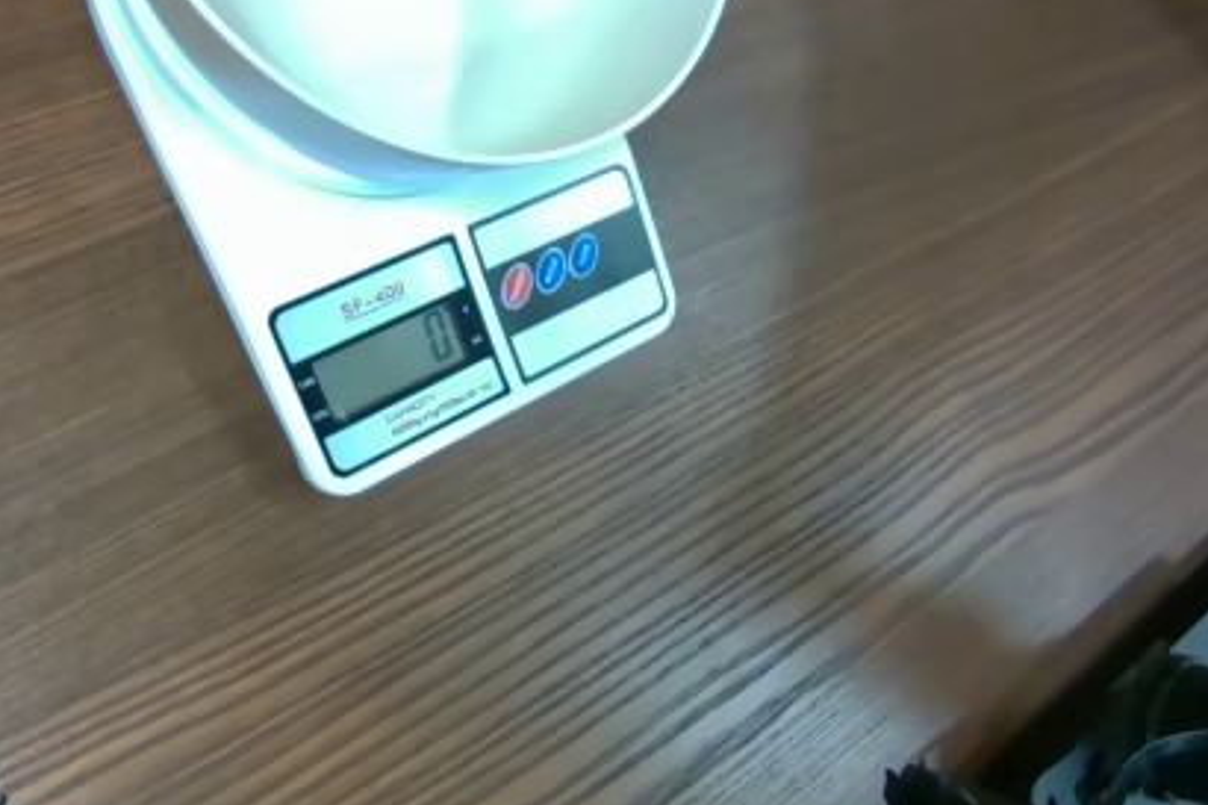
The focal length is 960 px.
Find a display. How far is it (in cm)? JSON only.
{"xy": [408, 352], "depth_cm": 30.1}
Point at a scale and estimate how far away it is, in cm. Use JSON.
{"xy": [434, 296], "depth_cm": 30.3}
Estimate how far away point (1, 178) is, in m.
0.27
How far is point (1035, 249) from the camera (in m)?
0.45
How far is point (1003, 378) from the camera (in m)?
0.44
